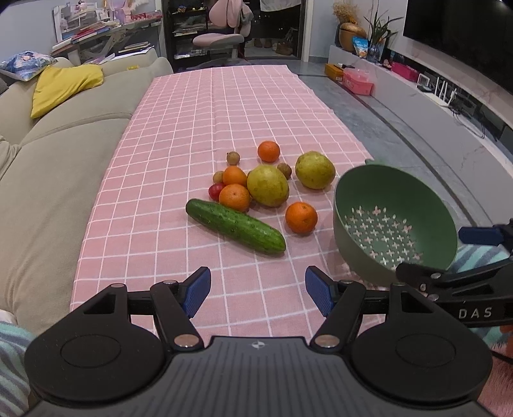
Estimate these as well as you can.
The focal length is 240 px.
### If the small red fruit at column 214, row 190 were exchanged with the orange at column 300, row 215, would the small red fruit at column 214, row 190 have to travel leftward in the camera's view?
no

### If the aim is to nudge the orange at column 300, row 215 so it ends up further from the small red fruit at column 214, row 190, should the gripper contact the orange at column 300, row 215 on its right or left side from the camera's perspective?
left

